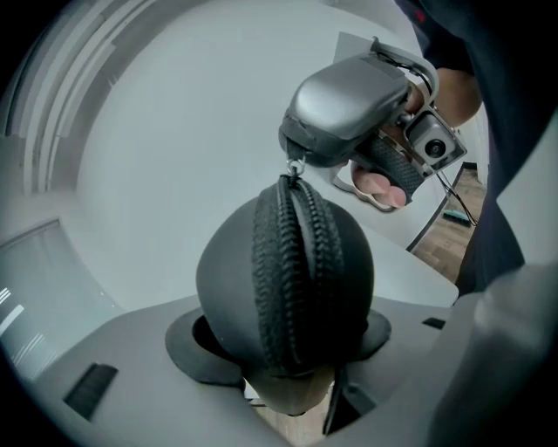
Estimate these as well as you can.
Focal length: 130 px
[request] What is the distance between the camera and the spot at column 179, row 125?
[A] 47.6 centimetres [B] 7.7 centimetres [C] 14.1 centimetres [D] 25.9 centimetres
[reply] [A] 47.6 centimetres
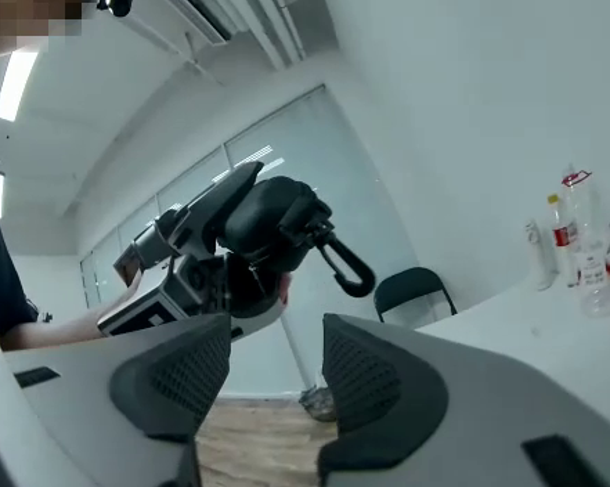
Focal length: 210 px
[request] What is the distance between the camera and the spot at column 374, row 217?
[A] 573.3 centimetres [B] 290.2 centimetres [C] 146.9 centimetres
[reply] [C] 146.9 centimetres
